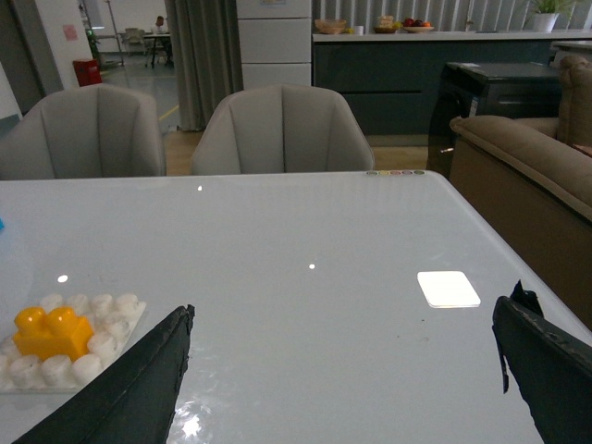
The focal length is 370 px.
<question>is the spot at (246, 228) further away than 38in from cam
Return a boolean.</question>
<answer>False</answer>
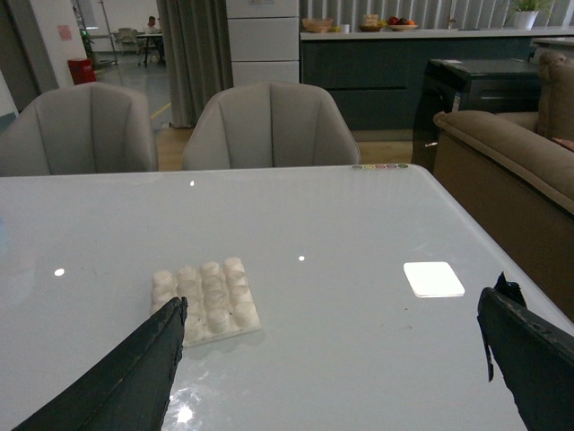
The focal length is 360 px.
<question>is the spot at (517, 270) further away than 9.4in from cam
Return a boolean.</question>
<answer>True</answer>
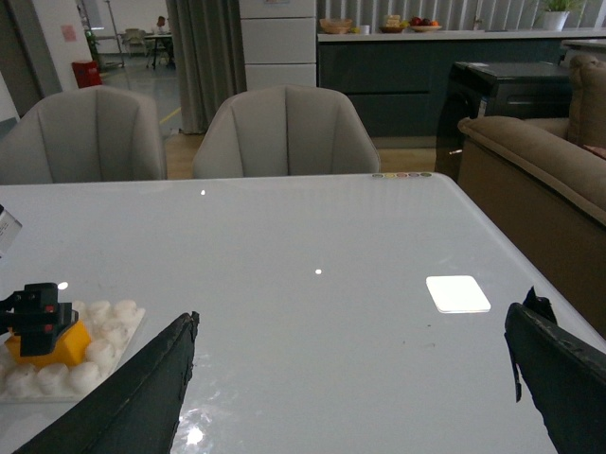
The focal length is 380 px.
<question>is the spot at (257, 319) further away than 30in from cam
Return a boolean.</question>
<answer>False</answer>
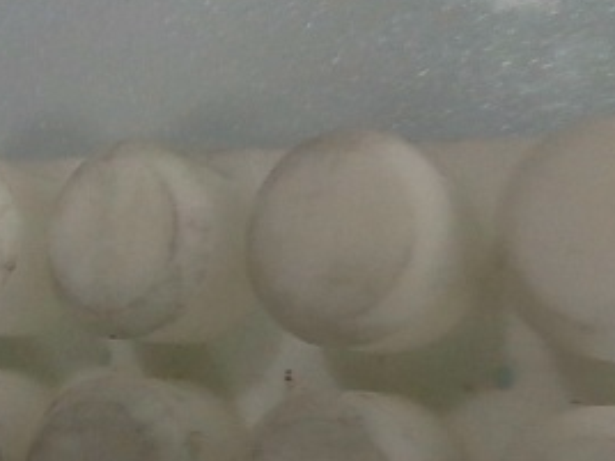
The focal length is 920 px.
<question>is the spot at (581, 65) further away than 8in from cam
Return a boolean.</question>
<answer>False</answer>
